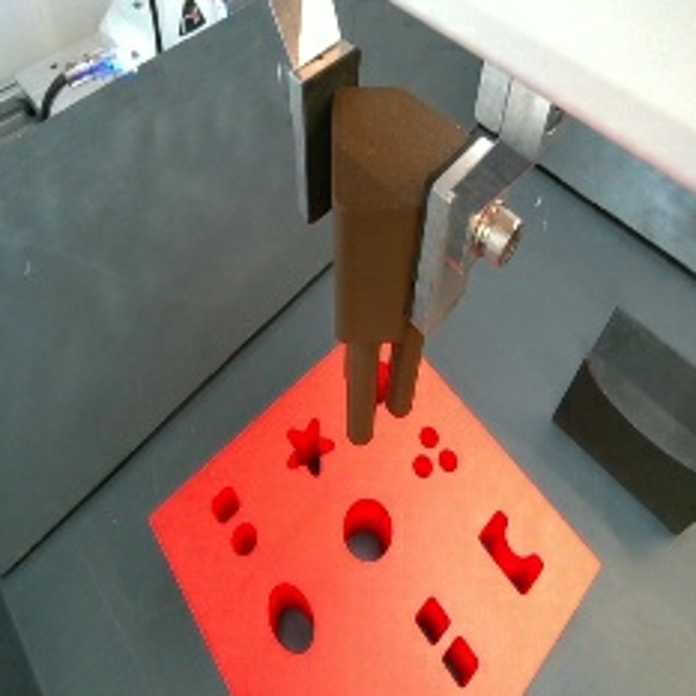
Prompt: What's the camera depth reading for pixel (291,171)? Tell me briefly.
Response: Looks like 47.5 centimeters.

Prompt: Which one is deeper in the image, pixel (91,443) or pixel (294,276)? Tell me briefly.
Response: Farther: pixel (294,276)

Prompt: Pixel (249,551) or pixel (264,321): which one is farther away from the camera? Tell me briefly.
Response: Pixel (264,321), I'd say.

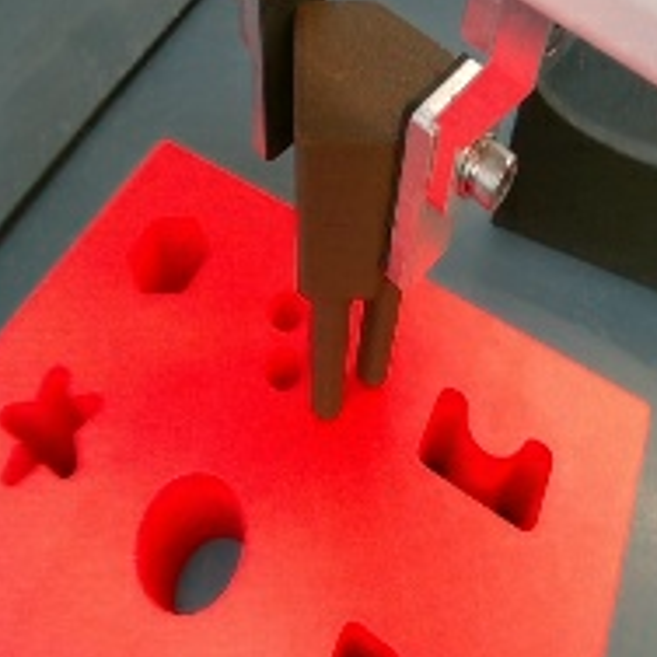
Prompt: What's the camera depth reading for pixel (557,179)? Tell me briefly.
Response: Looks like 26.8 centimeters.

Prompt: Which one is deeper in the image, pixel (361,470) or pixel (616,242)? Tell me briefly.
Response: Farther: pixel (616,242)

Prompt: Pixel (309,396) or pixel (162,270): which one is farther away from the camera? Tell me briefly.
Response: Pixel (162,270), I'd say.

